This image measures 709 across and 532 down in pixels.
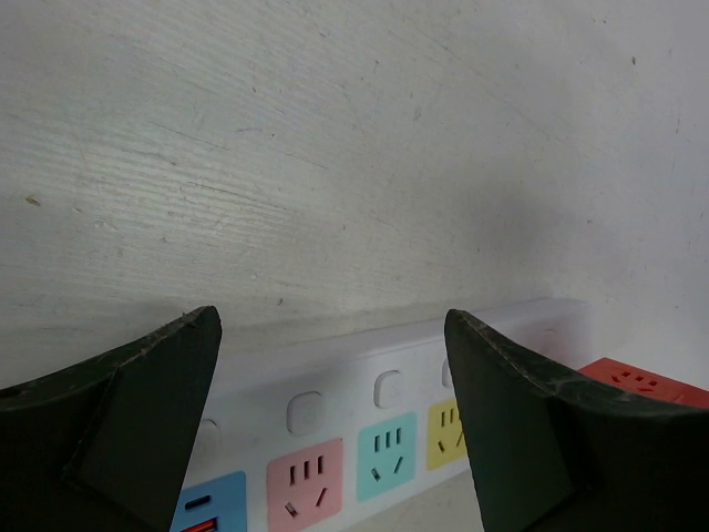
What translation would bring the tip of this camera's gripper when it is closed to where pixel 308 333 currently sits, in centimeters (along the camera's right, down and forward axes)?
(-1.2, 1.2, 5.0)

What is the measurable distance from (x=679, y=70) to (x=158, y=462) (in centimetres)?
52.6

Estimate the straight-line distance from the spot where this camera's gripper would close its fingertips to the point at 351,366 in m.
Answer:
0.036

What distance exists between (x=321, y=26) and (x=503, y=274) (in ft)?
0.594

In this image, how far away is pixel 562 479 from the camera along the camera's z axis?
0.069 m

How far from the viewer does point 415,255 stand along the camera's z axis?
9.16 inches

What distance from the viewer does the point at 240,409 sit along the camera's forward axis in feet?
0.495

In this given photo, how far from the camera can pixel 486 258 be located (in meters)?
0.267

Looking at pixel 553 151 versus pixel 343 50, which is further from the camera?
pixel 553 151

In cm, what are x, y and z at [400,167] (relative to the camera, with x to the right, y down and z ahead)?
(2.7, -5.2, 22.0)

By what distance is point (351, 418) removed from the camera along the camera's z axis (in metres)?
0.179

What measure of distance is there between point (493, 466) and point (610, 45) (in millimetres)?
357

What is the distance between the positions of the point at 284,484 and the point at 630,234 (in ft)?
1.212

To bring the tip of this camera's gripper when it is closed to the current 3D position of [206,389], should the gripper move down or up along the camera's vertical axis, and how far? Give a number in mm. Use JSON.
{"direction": "down", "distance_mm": 21}

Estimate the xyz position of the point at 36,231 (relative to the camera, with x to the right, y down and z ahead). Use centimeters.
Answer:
(-9.8, -1.2, 13.6)

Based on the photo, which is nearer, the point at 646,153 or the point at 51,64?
the point at 51,64

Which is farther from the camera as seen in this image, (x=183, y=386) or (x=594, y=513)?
(x=183, y=386)

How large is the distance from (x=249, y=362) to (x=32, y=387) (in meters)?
0.094

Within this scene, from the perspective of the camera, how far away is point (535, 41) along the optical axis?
274 millimetres

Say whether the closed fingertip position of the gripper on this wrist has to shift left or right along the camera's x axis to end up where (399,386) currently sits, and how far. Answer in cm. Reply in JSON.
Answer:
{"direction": "right", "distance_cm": 2.9}

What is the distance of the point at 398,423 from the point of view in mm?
195

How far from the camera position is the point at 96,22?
0.459 ft

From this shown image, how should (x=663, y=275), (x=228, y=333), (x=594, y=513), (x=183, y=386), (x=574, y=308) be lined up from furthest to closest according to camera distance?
(x=663, y=275), (x=574, y=308), (x=228, y=333), (x=183, y=386), (x=594, y=513)

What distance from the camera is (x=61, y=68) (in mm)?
136

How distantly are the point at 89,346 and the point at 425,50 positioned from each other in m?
0.204

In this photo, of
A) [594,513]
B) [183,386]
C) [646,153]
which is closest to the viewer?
[594,513]

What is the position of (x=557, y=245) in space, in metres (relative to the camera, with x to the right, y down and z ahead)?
(0.153, -0.018, 0.313)
